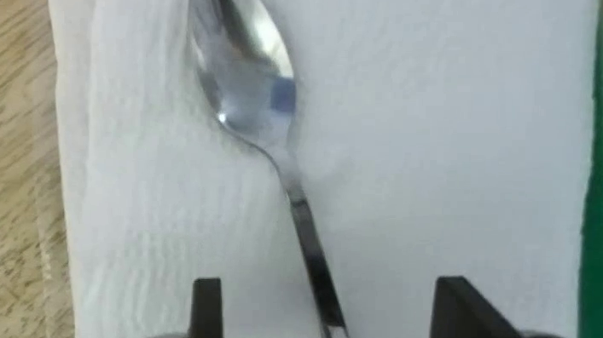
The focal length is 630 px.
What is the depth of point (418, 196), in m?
0.180
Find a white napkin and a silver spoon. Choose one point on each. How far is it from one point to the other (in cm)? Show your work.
White napkin: at (437, 19), depth ≈ 17.9 cm
Silver spoon: at (235, 42), depth ≈ 17.6 cm
Difference in the image plane ≈ 5.8 cm
Depth difference = 17.9 - 17.6 = 0.3 cm
Total distance = sqrt(difference in the image plane^2 + depth difference^2) = sqrt(5.8^2 + 0.3^2) = 5.8 cm
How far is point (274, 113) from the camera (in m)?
0.176
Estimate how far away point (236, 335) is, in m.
0.178
